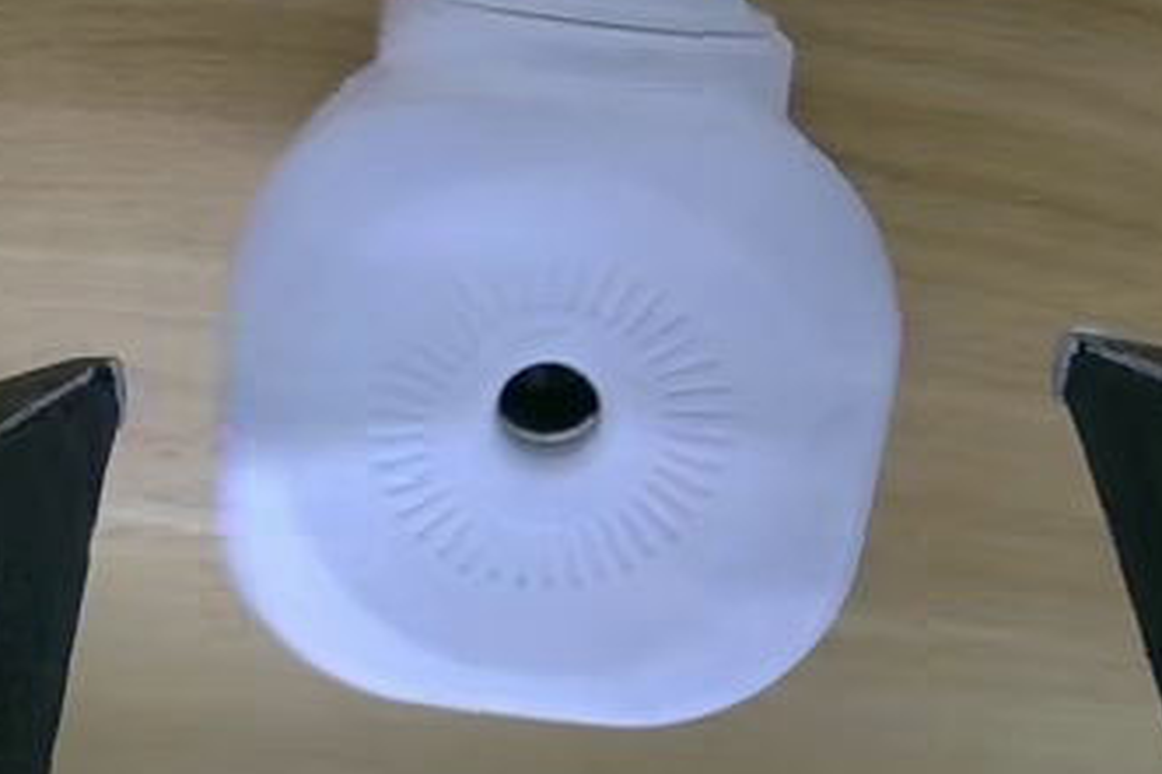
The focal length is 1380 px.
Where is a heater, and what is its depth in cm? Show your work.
Position in the image: (558, 415)
Edge pixels: (273, 173), (867, 213)
Size in the image = √((867 - 273)² + (213 - 173)²) = 595 px
Real size ≈ 4.8 cm
Distance from the camera = focal length × real size / size in the image = 1380 × 4.8 / 595 = 11.1 cm
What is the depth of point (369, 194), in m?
0.106
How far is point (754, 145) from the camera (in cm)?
10.8
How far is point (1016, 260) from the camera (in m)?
0.154
